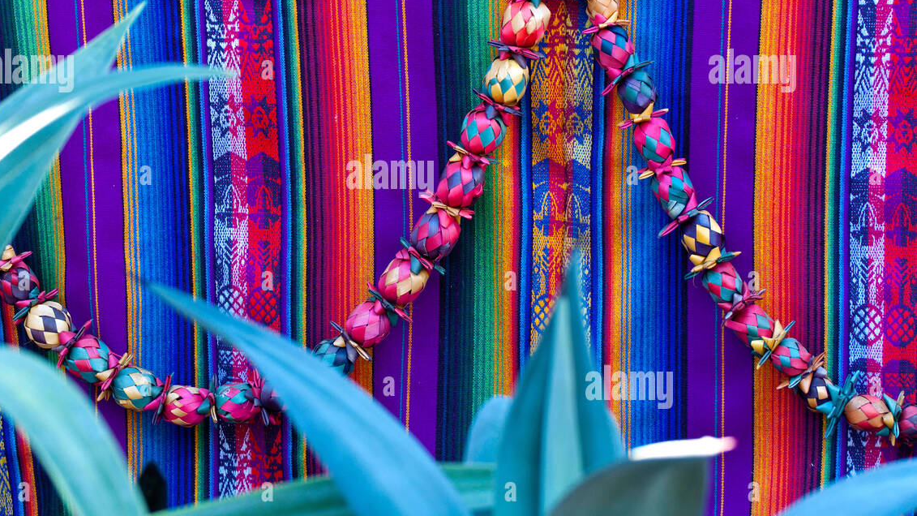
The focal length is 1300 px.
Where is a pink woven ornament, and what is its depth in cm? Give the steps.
Pixel: (462, 178)
Opposite edges: (449, 206), (473, 154)
Size in the image = √((473 - 449)² + (206 - 154)²) = 57 px
True size ≈ 4.1 cm
Distance from the camera = focal length × true size / size in the image = 1300 × 4.1 / 57 = 93.5 cm
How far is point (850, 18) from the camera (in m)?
0.92
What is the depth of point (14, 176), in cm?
56.8
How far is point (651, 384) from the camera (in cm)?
96.7
